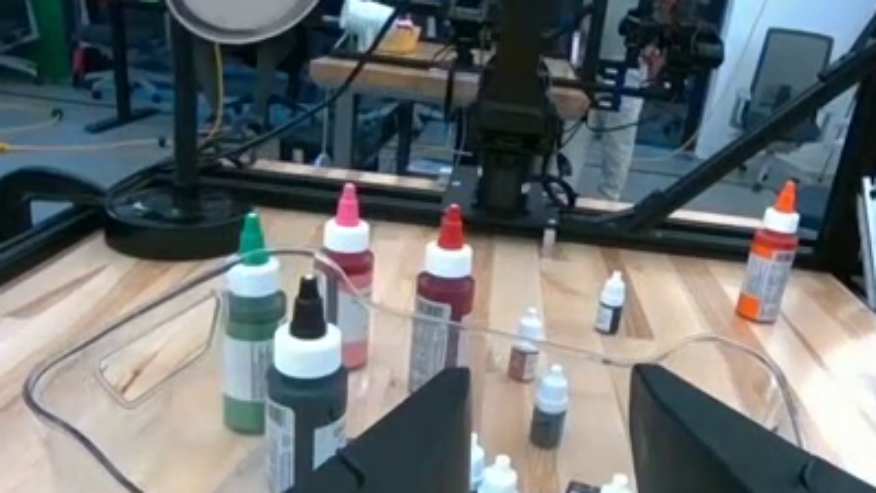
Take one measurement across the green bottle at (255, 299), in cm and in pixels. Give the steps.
True size ≈ 11.5 cm
Endpoints: (247, 432), (261, 225)
Apparent size = sqrt((261 - 247)^2 + (432 - 225)^2) = 207 px
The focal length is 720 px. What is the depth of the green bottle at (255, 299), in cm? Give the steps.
Depth = focal length * true size / apparent size = 720 * 11.5 / 207 = 40.0 cm
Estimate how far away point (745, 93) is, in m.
4.506
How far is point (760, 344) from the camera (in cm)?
59.1
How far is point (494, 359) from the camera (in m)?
0.510
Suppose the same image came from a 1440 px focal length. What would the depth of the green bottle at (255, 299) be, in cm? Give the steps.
Depth = focal length * true size / apparent size = 1440 * 11.5 / 207 = 80.0 cm
